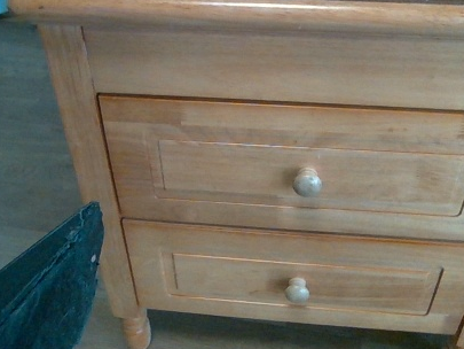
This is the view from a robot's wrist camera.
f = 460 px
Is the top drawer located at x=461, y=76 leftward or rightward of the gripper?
right
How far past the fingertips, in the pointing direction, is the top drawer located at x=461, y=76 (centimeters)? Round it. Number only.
24
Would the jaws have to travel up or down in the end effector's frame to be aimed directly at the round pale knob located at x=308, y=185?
down
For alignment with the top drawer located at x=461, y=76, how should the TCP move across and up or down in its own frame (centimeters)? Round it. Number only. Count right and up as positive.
15, -8
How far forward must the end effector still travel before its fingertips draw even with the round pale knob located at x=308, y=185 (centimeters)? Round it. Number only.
23
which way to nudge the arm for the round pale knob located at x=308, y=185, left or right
right
